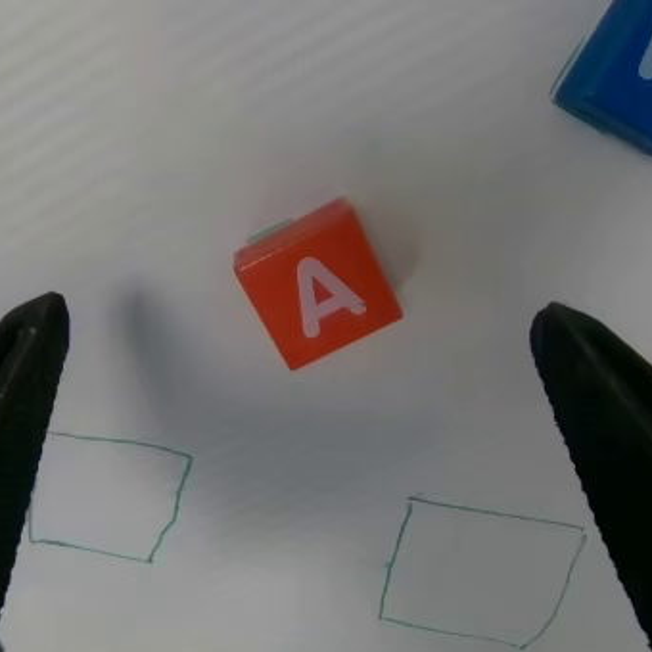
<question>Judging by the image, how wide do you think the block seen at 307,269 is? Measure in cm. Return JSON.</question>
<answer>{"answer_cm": 2.9}</answer>
